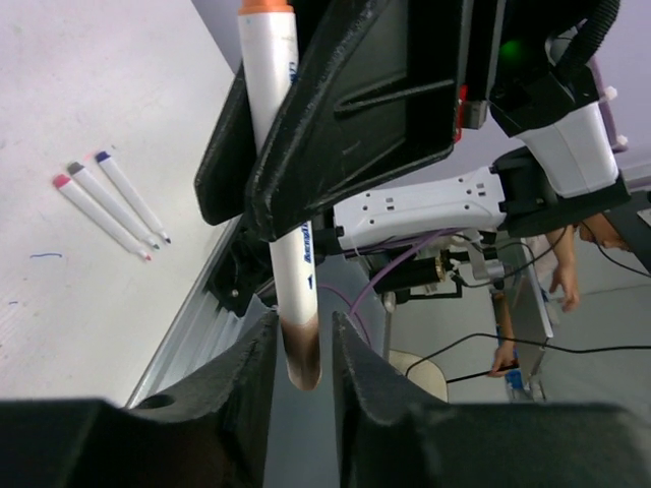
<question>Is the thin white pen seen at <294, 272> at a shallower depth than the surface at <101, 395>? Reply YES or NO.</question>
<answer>YES</answer>
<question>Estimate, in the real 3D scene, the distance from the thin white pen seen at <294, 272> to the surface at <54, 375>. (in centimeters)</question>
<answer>Roughly 29.0 cm</answer>
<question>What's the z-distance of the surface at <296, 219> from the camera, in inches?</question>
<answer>Roughly 4.0 in</answer>
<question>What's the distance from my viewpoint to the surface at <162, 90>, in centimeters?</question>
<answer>Roughly 48.1 cm</answer>
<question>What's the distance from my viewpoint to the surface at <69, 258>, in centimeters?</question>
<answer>Roughly 33.3 cm</answer>
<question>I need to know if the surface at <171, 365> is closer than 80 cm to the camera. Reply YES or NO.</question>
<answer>YES</answer>
